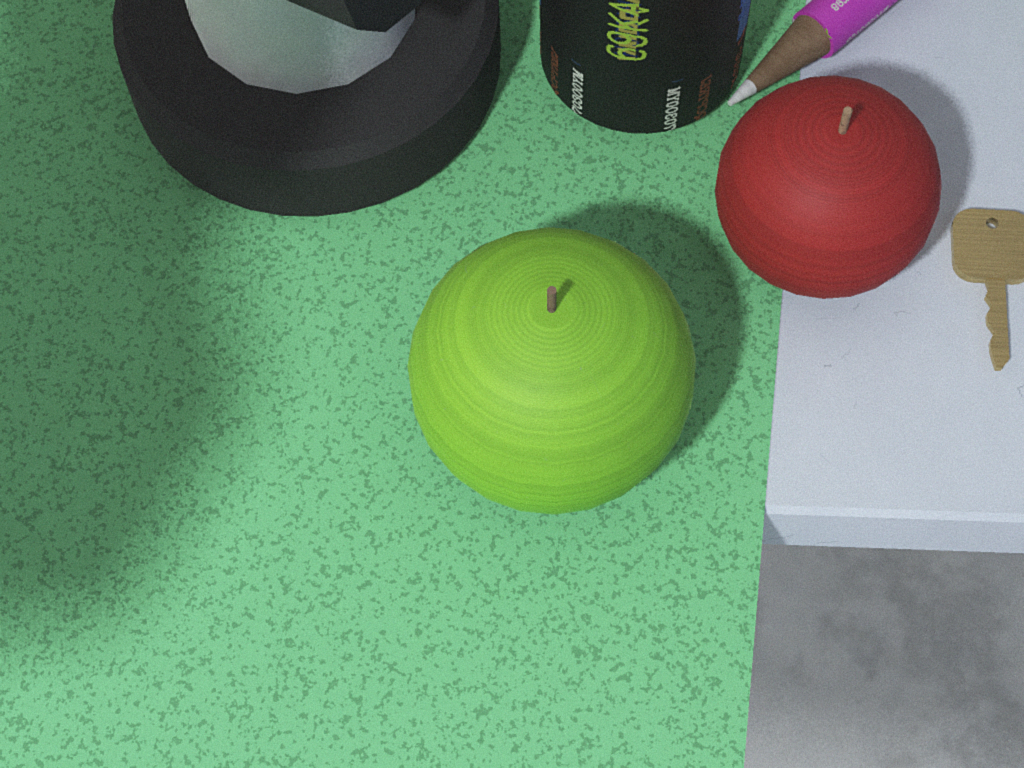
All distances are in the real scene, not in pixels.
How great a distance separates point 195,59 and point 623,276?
0.164 meters

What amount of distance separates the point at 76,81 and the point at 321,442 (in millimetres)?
158

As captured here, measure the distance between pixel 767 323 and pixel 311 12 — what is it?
16.6 centimetres

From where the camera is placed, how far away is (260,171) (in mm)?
535

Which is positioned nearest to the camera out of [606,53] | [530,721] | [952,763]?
[530,721]

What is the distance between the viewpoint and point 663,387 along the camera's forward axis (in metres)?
0.469

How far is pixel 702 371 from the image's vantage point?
0.536 meters

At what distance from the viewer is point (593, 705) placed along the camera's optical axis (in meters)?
0.492

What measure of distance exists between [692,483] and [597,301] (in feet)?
0.268

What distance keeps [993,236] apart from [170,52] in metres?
0.263

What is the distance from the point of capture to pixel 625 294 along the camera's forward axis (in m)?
0.469

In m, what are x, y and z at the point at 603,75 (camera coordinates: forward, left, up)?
(0.542, -0.028, 0.095)

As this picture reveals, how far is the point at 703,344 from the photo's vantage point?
1.771 ft

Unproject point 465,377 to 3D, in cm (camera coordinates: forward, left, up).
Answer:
(46.4, 1.2, 0.2)

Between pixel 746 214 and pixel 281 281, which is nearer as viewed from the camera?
pixel 746 214

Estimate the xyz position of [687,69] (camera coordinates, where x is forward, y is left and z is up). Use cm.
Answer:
(53.8, -5.4, 9.6)

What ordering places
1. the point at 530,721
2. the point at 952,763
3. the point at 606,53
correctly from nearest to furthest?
1. the point at 530,721
2. the point at 606,53
3. the point at 952,763

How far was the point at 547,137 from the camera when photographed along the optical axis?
22.57 inches

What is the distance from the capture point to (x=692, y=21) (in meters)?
0.516

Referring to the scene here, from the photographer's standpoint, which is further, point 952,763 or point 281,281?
point 952,763

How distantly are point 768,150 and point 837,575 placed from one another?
0.912m

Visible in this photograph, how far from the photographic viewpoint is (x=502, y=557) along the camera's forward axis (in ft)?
1.678

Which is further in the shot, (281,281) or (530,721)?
(281,281)
